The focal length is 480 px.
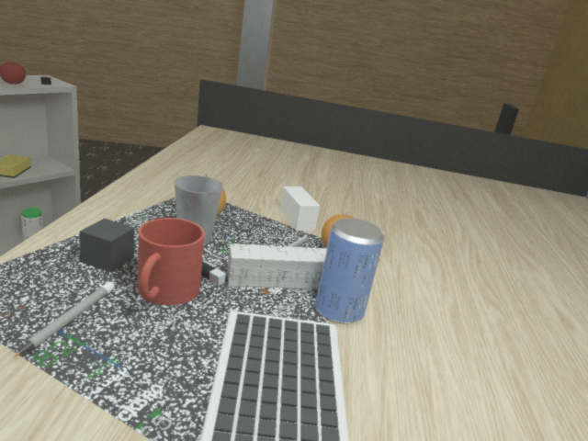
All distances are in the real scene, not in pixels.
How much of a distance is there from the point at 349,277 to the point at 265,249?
138 mm

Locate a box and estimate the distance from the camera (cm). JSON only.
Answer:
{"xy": [275, 266], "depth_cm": 64.2}

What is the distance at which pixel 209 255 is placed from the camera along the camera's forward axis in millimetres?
710

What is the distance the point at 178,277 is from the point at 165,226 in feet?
0.267

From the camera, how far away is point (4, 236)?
5.533 feet

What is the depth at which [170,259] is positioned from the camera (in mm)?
559

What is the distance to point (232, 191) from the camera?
95.5 centimetres

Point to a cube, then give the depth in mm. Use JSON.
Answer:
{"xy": [107, 244], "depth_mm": 614}

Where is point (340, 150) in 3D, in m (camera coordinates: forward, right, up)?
(1.352, 0.132, 0.200)

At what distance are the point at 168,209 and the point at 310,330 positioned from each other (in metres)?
0.396

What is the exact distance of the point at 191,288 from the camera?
1.951ft

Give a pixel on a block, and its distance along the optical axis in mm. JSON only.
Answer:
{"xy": [299, 209], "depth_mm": 816}

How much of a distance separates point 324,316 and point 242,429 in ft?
0.717

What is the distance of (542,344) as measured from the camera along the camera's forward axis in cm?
63.1

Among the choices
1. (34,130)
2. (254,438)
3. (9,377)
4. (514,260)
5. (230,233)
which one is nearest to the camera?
(254,438)

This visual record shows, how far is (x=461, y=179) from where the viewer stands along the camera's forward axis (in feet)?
4.197

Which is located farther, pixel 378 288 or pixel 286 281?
pixel 378 288

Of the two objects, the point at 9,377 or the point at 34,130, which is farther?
the point at 34,130

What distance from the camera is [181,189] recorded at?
2.253 ft

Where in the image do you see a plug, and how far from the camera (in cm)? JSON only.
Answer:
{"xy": [212, 274], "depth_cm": 63.7}

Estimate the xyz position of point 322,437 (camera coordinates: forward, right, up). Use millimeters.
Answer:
(420, 25, -192)
